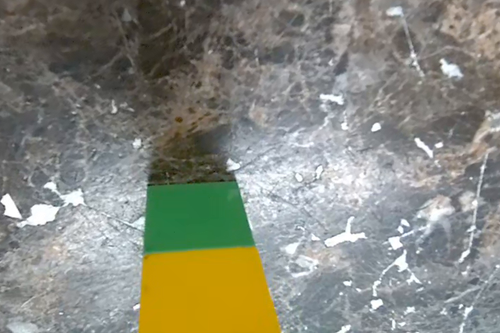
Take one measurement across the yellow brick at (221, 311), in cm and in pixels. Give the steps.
Real span ≈ 3.2 cm
Endpoints: (139, 316), (273, 308)
Apparent span = √((273 - 139)² + (316 - 308)²) = 134 px
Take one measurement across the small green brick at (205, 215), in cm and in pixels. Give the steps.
Real span ≈ 3.1 cm
Endpoints: (144, 220), (245, 213)
Apparent span = √((245 - 144)² + (220 - 213)²) = 101 px
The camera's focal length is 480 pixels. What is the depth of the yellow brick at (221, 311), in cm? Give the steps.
Depth = focal length × real span / apparent span = 480 × 3.2 / 134 = 11.5 cm
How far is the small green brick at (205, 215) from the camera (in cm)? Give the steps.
Depth = focal length × real span / apparent span = 480 × 3.1 / 101 = 14.7 cm
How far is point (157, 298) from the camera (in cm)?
11.7
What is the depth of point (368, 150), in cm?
16.9
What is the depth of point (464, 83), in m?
0.164
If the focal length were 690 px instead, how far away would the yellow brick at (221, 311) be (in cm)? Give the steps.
Depth = focal length × real span / apparent span = 690 × 3.2 / 134 = 16.5 cm
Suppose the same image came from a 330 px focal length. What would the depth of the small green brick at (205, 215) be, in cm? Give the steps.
Depth = focal length × real span / apparent span = 330 × 3.1 / 101 = 10.1 cm
